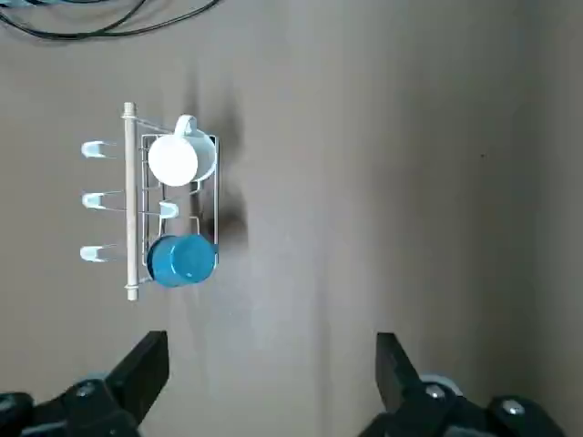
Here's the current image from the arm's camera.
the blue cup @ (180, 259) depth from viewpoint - 18.0 inches
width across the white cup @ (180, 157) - 3.5 inches
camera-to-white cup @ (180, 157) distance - 17.8 inches
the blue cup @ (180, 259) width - 3.5 inches
